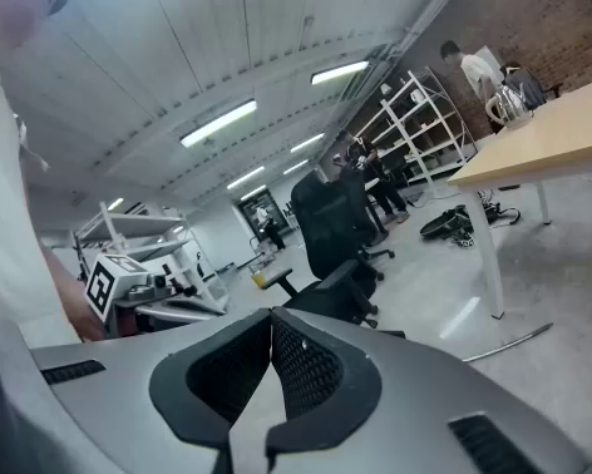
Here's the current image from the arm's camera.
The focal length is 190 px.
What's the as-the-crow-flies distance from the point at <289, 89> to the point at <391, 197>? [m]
About 2.30m.

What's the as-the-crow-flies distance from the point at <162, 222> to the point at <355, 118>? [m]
About 5.00m.

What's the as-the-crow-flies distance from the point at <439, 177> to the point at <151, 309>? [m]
About 4.26m.

